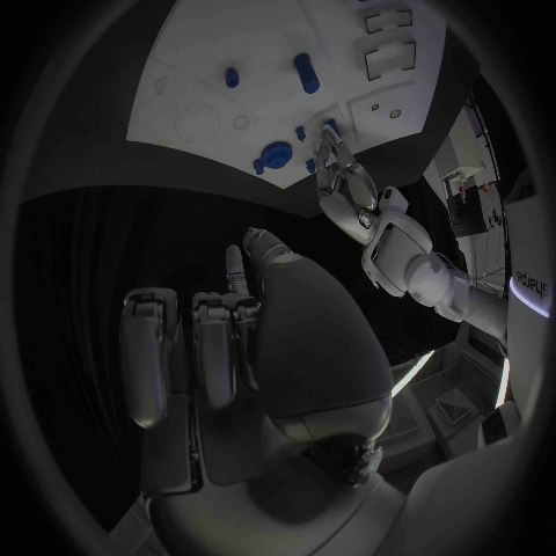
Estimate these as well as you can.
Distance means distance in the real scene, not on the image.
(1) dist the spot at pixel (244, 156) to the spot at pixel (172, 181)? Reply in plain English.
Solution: I get 15.7 centimetres.
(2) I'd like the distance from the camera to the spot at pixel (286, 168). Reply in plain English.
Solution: Looks like 33.6 centimetres.
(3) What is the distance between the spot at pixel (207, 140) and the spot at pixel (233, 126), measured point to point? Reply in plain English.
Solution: 4.5 centimetres
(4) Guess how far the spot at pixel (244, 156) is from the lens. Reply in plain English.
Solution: It's about 26.2 centimetres away.
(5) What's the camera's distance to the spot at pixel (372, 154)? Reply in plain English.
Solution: The spot at pixel (372, 154) sits about 30.3 centimetres away.
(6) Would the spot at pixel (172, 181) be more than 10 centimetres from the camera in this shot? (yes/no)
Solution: Yes.
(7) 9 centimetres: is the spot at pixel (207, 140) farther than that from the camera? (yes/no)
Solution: Yes.
